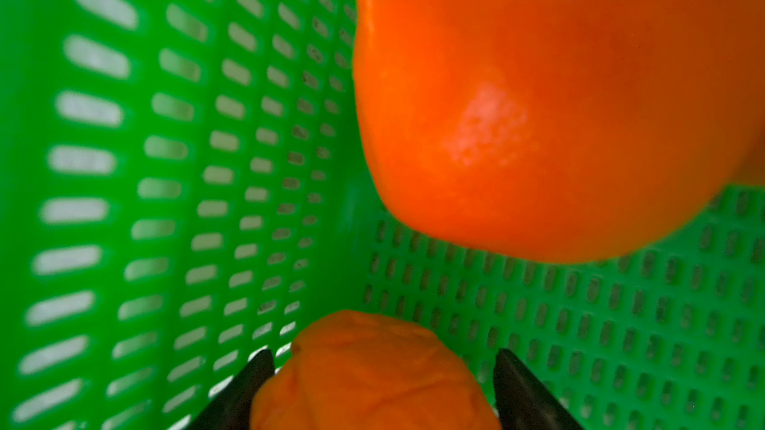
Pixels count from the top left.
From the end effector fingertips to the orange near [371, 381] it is 2.0 cm.
